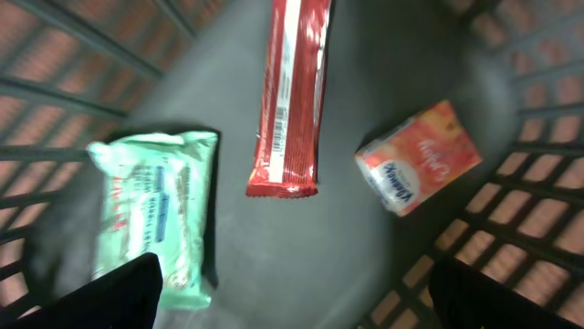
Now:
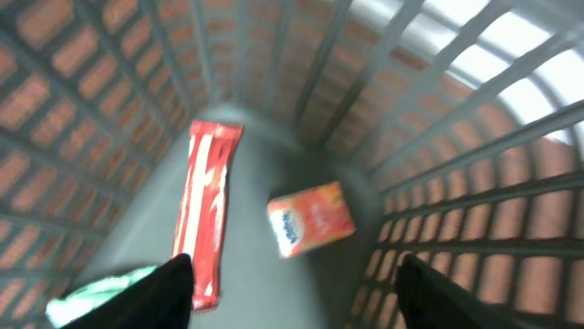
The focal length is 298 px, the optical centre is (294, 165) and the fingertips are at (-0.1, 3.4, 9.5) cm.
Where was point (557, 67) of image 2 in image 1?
out of view
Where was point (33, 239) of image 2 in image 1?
[66, 54]
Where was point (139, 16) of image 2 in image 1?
out of view
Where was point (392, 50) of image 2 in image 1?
out of view
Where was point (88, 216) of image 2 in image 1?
[141, 43]
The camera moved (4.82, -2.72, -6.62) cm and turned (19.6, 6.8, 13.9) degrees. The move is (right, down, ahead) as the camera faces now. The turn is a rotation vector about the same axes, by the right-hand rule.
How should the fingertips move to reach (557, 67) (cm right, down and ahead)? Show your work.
Match in image 1: out of view, so can't triangulate
Depth ≈ 14.6 cm
Right of the camera ≈ 13.1 cm
Down from the camera ≈ -4.9 cm
From the fingertips = (right, down, depth) - fingertips = (13.1, -4.9, 14.6) - (-0.1, 3.4, 9.5) = (13.2, -8.3, 5.1) cm
Is that point where the fingertips would close? no
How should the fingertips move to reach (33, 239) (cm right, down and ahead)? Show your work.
Match in image 1: (66, 54)
Lens distortion: small, but the point shifts too little to triangulate reliably
Depth ≈ 19.0 cm
Right of the camera ≈ -16.9 cm
Down from the camera ≈ 4.8 cm
From the fingertips = (right, down, depth) - fingertips = (-16.9, 4.8, 19.0) - (-0.1, 3.4, 9.5) = (-16.8, 1.4, 9.5) cm
Is that point where the fingertips would close? no
